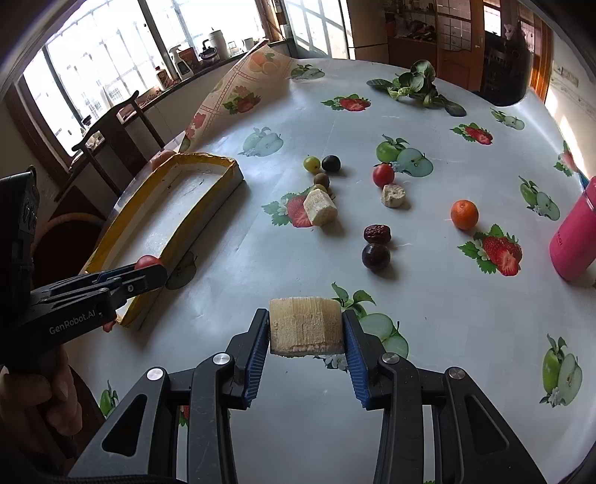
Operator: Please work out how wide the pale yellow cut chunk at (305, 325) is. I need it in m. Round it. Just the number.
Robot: 0.03
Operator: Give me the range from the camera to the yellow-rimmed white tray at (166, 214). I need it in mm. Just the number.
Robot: 352
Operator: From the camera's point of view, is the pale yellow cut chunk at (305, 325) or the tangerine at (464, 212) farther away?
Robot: tangerine
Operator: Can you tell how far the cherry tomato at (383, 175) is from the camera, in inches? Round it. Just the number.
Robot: 11
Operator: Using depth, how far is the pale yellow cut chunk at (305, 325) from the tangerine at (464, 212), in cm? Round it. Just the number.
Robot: 23
